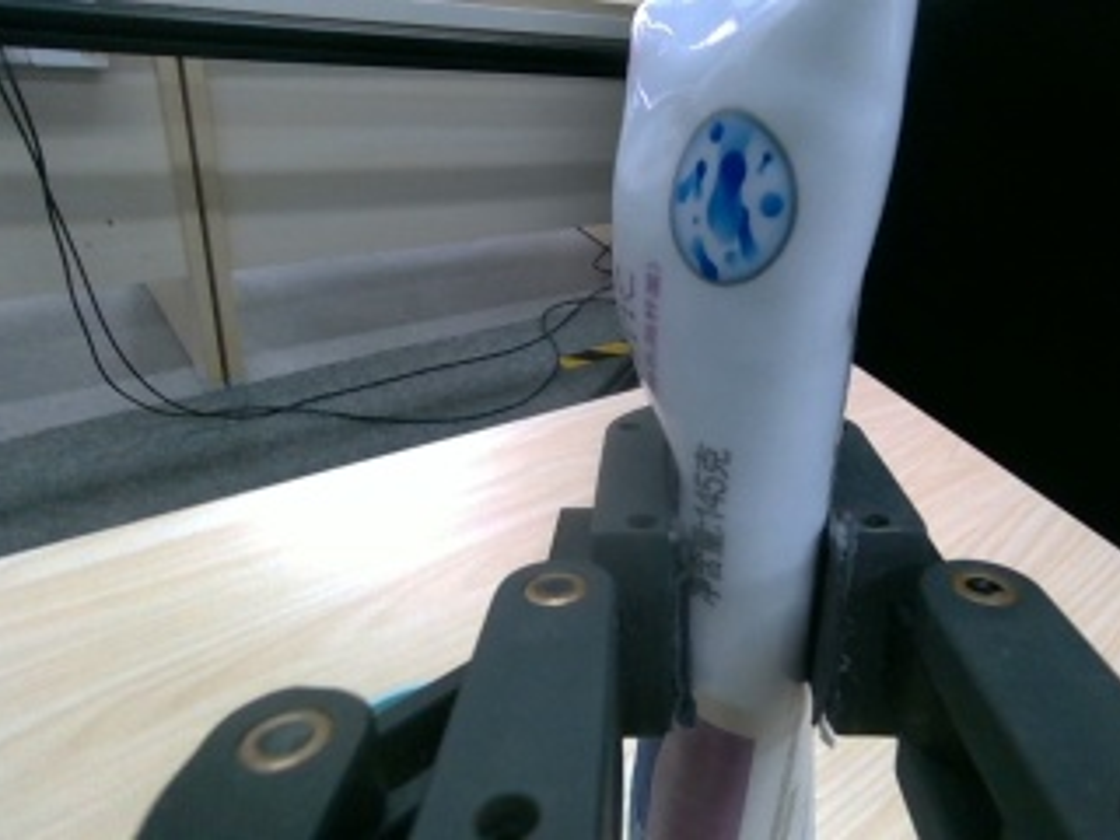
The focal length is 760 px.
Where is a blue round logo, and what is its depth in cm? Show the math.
Pixel: (733, 197)
Opposite edges: (735, 113), (735, 281)
Size in pixels = 281 - 113 = 168 px
Actual size: about 1.4 cm
Depth = focal length * actual size / size in pixels = 760 * 1.4 / 168 = 6.3 cm
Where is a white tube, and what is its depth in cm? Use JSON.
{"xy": [764, 78], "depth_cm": 6.2}
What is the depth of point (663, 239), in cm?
7.1
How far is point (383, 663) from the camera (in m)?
0.342
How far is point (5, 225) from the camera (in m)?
1.101
